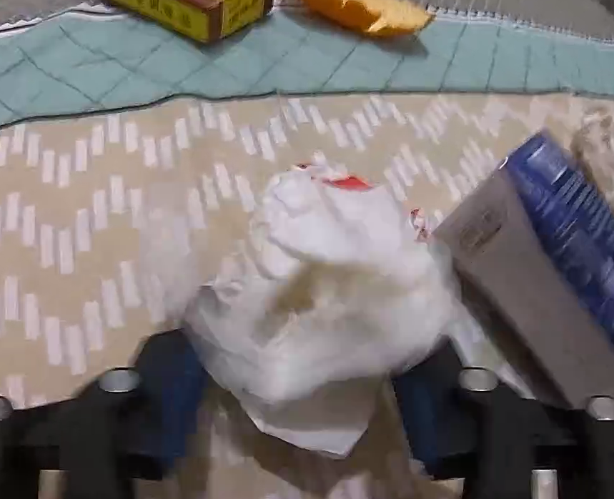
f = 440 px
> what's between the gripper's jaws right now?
something white and crumpled
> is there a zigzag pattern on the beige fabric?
yes, it has a zigzag made of short white bars.
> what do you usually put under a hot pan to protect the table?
a trivet
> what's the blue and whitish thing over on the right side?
a box or carton
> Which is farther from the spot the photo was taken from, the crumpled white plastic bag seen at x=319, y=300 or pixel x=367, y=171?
That's pixel x=367, y=171.
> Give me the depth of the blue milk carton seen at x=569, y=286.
That's 126 mm.
